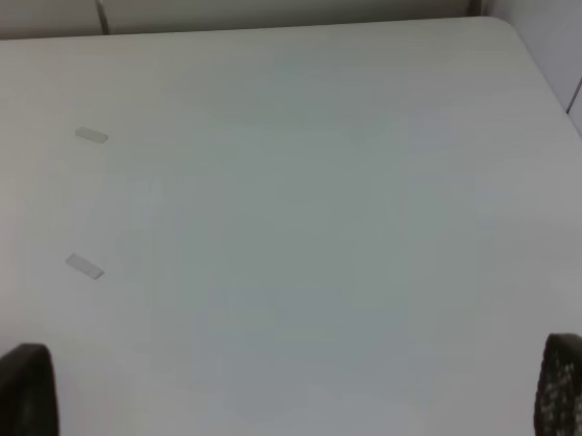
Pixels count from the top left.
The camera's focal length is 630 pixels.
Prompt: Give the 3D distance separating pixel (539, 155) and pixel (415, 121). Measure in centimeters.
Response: Best guess: 11cm.

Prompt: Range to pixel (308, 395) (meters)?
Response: I'd estimate 0.40m.

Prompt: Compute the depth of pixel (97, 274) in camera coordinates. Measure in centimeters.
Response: Around 46cm.

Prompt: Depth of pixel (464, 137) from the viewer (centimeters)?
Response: 57cm, roughly.

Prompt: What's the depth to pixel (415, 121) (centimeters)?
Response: About 59cm.

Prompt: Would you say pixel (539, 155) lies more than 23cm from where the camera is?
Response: Yep

